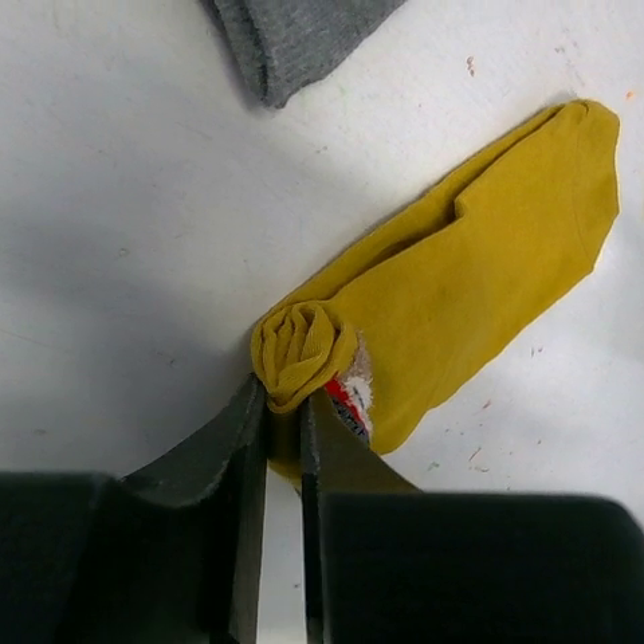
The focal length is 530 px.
- To bring the partly mustard sock at column 428, row 295 to the grey sock at column 289, row 43, is the motion to the right or to the left in the image?
- Left.
- In comparison to the grey sock at column 289, row 43, how is the partly mustard sock at column 428, row 295 placed relative to the camera: closer or farther?
- Farther.
- For the partly mustard sock at column 428, row 295 to reach the grey sock at column 289, row 43, which vertical direction in the image does it need to move?
- Up.
